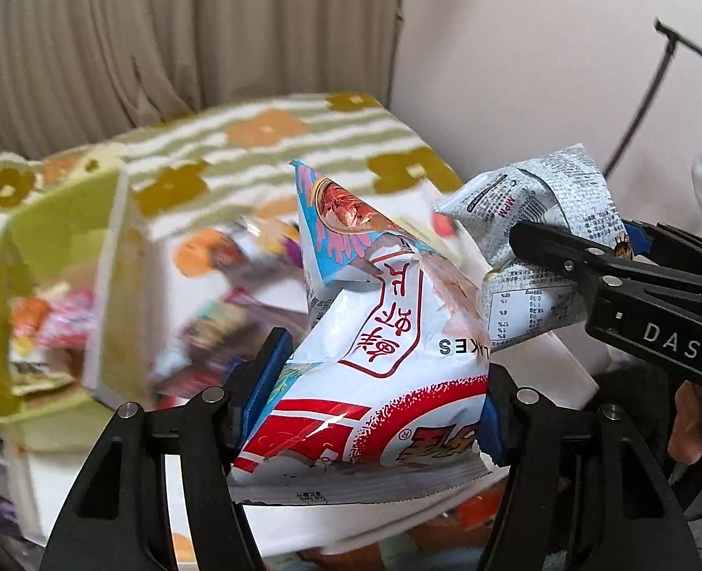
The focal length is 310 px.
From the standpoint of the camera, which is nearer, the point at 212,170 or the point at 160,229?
the point at 160,229

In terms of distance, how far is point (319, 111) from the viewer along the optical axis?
1.055 meters

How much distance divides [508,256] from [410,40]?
130.7 cm

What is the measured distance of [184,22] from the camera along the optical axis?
74.5cm

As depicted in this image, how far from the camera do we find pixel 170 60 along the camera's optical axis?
85.8 cm

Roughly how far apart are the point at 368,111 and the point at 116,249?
1081mm

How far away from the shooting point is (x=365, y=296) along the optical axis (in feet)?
0.298

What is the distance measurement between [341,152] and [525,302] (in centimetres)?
85.1

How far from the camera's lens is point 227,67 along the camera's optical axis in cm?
99.6

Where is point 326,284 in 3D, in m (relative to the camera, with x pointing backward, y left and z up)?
(-0.098, 0.008, 0.000)

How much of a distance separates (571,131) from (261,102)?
109.4 centimetres

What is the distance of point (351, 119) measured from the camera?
1.021 m

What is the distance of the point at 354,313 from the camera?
3.51 inches

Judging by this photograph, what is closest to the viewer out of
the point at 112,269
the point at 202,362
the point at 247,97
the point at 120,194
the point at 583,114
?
the point at 202,362

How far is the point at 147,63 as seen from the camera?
2.613 ft

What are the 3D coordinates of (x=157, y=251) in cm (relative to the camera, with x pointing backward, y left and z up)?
(-38.3, 27.7, 4.1)

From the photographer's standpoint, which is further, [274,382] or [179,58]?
[179,58]
